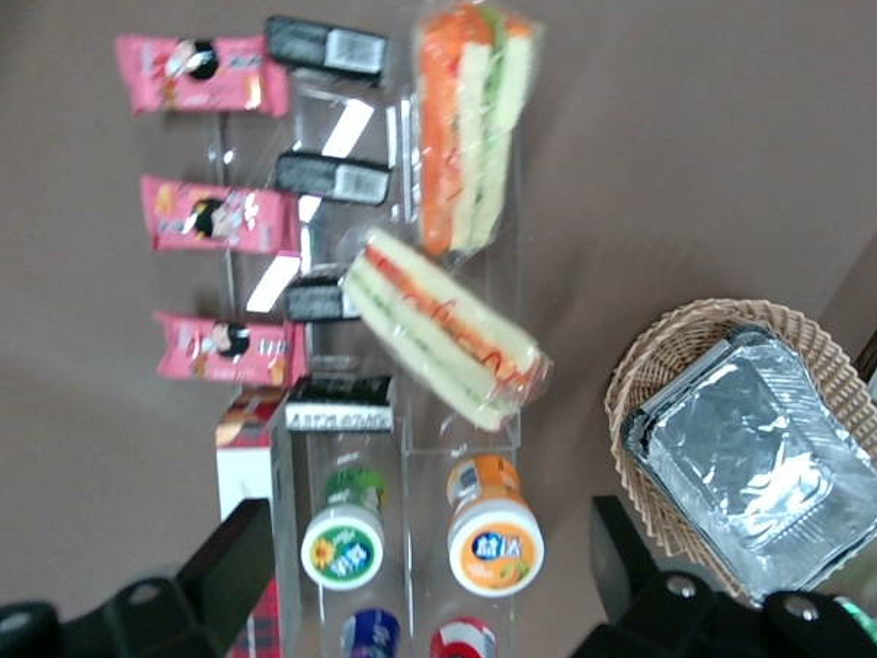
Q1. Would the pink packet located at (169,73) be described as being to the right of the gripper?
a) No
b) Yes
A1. a

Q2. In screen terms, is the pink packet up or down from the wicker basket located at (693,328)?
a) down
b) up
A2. b

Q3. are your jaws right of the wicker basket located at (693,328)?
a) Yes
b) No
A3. b

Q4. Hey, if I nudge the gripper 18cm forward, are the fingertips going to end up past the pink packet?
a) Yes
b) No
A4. b

